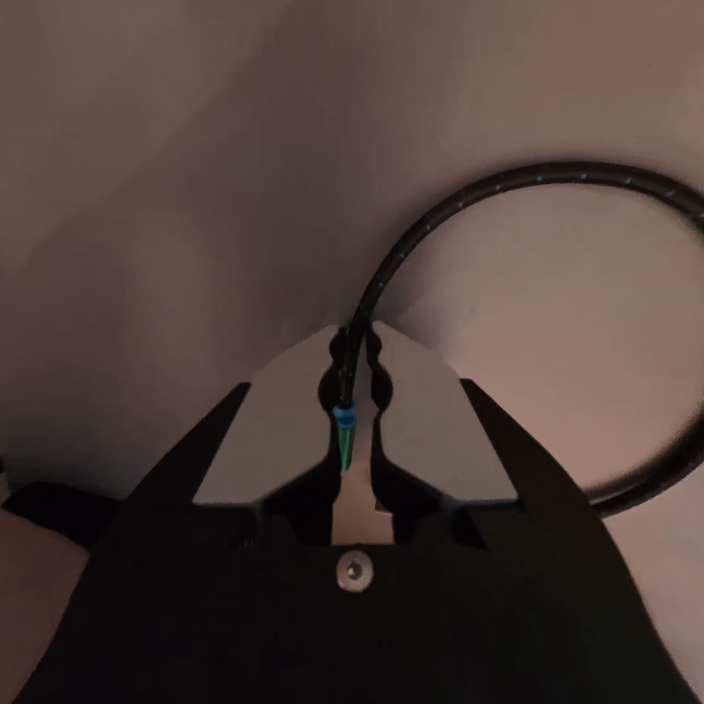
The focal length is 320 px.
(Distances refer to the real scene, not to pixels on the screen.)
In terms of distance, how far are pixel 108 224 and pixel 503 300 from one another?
18.0 cm

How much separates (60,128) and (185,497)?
0.555 feet

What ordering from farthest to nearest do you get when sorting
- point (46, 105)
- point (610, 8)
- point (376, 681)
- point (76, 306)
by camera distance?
point (76, 306) > point (46, 105) > point (610, 8) > point (376, 681)

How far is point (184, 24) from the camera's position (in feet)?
0.385

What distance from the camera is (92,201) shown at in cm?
14.7

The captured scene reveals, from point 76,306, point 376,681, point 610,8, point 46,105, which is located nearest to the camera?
point 376,681

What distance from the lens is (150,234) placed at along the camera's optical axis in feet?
0.486

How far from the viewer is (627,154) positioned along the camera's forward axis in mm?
107

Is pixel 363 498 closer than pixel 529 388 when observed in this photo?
No

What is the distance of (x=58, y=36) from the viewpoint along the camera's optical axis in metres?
0.126

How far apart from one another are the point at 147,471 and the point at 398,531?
158mm

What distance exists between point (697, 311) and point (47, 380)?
0.319 m

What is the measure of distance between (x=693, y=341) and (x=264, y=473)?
16.7 cm

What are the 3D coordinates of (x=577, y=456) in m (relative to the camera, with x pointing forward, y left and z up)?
(0.150, -0.108, -0.050)

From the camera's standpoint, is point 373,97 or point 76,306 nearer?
point 373,97

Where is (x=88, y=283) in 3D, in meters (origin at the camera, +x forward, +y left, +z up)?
(0.163, 0.131, 0.034)

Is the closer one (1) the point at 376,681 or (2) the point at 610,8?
(1) the point at 376,681

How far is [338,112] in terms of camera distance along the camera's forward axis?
11.8cm

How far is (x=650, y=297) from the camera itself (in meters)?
0.121

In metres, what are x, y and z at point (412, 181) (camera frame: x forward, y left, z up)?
(0.122, -0.024, 0.066)

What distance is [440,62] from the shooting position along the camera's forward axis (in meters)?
0.108

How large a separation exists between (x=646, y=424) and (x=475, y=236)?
0.374 ft

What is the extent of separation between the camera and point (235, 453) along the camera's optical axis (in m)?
0.075
